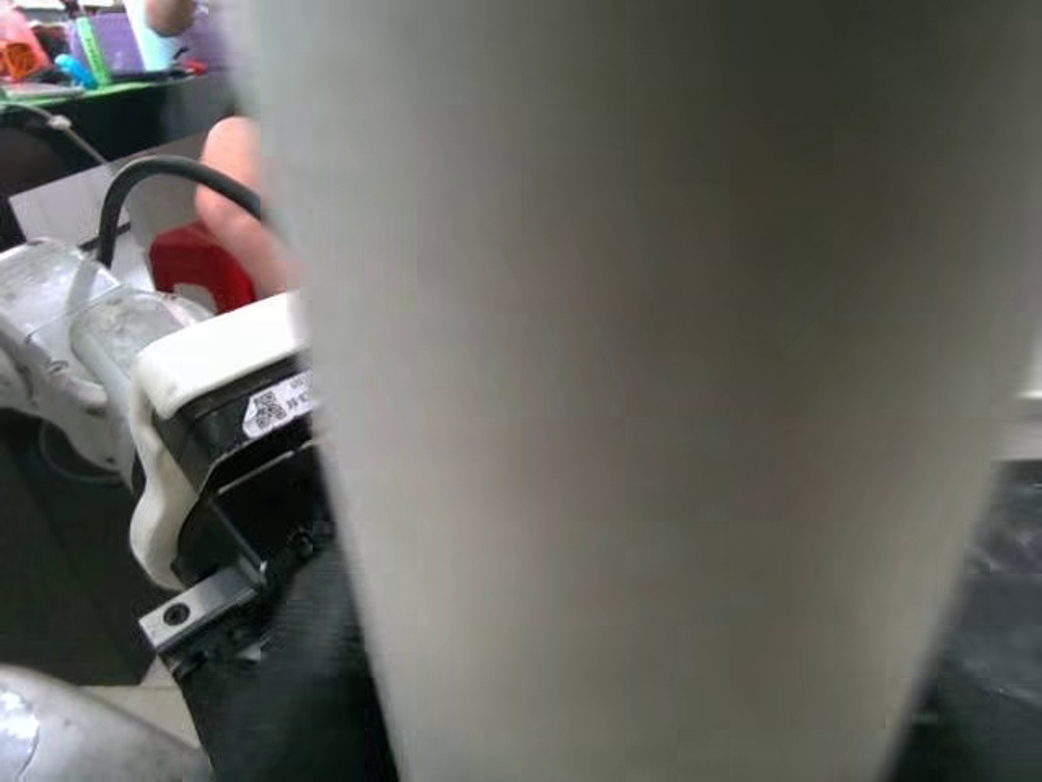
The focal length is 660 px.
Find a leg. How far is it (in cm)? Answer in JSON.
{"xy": [634, 391], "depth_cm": 4.8}
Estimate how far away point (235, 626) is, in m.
0.139
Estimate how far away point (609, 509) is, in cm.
5.3
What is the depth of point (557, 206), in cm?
4.4
